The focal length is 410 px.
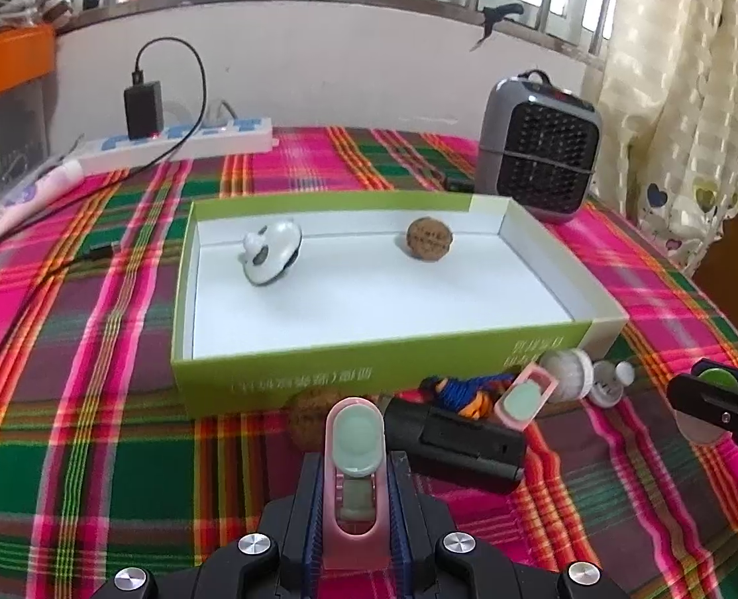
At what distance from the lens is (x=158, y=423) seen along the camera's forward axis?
0.511 ft

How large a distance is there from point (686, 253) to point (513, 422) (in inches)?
34.18

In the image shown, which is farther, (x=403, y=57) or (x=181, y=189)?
(x=403, y=57)

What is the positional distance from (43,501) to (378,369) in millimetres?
160

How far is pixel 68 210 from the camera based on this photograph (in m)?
0.30

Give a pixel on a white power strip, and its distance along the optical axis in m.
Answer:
(224, 143), 0.411 m

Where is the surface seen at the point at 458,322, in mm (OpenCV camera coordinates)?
(52, 12, 233)

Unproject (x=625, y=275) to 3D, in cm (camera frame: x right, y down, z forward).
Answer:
(23.9, -3.1, 32.8)

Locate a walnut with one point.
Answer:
[430,237]

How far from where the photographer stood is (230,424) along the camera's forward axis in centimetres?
16.1

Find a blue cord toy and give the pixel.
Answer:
(460, 391)

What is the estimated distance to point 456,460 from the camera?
0.14 meters

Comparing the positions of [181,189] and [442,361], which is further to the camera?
[181,189]

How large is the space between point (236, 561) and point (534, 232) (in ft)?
0.94

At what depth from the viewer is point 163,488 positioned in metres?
0.13

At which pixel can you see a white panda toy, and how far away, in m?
(271, 252), 0.232 m

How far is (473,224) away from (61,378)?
302mm

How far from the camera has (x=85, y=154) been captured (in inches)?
14.34

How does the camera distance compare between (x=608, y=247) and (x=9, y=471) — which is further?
(x=608, y=247)

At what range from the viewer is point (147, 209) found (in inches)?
12.17

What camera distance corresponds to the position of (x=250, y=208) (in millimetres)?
257

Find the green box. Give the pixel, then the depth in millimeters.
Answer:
(387, 368), 171 millimeters

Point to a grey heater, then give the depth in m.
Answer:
[540,149], 0.327 m
